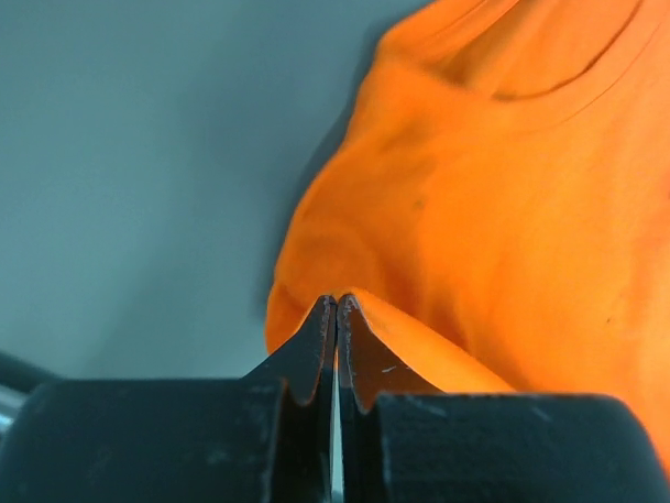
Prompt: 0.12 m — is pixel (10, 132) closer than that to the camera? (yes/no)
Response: no

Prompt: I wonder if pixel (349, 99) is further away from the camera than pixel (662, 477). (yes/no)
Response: yes

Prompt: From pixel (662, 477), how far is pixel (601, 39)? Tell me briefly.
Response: Around 0.246 m, point to point.

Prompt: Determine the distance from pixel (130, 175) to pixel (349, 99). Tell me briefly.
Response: 0.111 m or so.

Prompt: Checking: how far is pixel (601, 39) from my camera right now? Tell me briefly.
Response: 0.213 m from the camera.

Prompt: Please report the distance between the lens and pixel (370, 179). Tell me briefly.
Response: Pixel (370, 179) sits about 0.211 m away.

